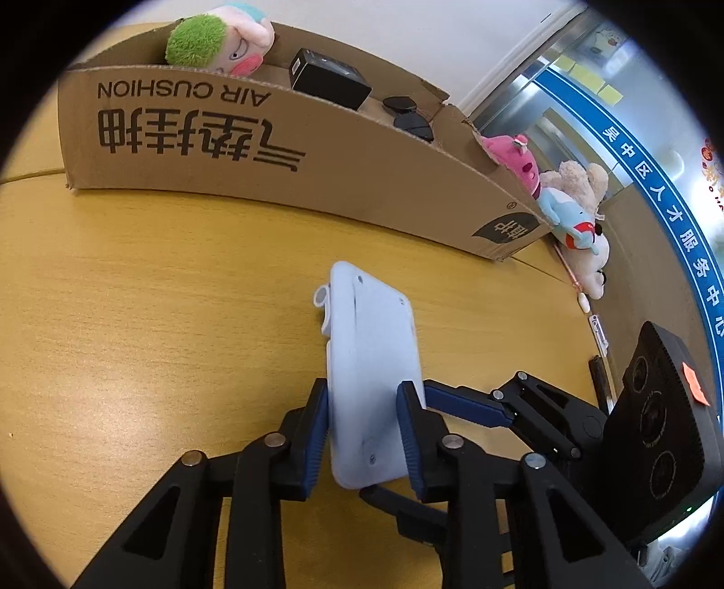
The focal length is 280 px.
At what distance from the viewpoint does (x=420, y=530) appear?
0.09 m

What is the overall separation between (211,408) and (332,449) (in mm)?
57

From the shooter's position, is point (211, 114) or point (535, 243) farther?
point (535, 243)

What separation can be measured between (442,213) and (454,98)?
0.97 meters

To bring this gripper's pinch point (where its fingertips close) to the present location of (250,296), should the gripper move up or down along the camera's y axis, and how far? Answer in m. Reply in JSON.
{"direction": "up", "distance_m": 0.044}

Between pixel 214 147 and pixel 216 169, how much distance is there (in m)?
0.02

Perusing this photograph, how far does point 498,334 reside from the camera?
0.810ft

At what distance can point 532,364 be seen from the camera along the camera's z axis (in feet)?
0.86

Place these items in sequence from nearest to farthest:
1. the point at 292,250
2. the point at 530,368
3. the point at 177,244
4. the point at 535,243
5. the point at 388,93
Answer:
the point at 177,244, the point at 292,250, the point at 530,368, the point at 388,93, the point at 535,243

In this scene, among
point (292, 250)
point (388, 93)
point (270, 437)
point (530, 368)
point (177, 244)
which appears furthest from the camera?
point (388, 93)

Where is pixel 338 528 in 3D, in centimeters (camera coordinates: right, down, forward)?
(-1.3, 10.6, 10.7)

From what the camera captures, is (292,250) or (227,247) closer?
(227,247)

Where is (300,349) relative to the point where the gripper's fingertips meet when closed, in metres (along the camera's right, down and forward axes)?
(-0.033, -0.016, 0.011)

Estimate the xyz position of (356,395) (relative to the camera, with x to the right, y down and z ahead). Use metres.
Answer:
(-0.003, 0.034, 0.112)

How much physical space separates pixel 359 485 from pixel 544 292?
1.359ft

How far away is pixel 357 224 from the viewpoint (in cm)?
20.6

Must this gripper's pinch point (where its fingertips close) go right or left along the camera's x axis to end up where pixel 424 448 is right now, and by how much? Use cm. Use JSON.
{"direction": "right", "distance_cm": 1.8}

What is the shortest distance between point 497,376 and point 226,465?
218 millimetres

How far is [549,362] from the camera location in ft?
0.95

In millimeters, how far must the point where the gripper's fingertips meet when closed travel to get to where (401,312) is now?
46

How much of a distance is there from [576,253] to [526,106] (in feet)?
2.18

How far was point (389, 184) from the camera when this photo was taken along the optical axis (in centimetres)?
16.8

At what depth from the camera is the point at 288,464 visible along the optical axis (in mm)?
70

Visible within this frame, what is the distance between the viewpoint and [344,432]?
0.341 ft

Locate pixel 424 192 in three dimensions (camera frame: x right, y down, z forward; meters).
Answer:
(0.042, -0.085, 0.179)

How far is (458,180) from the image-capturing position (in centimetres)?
16.9

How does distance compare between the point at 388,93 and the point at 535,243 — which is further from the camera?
the point at 535,243
